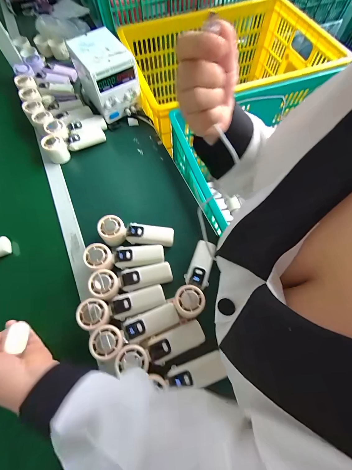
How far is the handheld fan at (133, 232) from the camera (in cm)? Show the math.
Edge pixels: (97, 231), (174, 231)
Real span: about 17.7 cm
Apparent span = 174 - 97 = 77 px
Focal length: about 220 px
Depth = focal length * real span / apparent span = 220 * 17.7 / 77 = 50.6 cm
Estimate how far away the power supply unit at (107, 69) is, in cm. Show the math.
Edge pixels: (90, 31), (123, 116)
Real span: about 26.6 cm
Apparent span = sqrt((123 - 90)^2 + (116 - 31)^2) = 91 px
Depth = focal length * real span / apparent span = 220 * 26.6 / 91 = 64.3 cm
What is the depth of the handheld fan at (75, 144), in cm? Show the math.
Edge pixels: (44, 152), (106, 138)
Real span: about 18.1 cm
Apparent span = sqrt((106 - 44)^2 + (152 - 138)^2) = 64 px
Depth = focal length * real span / apparent span = 220 * 18.1 / 64 = 62.2 cm
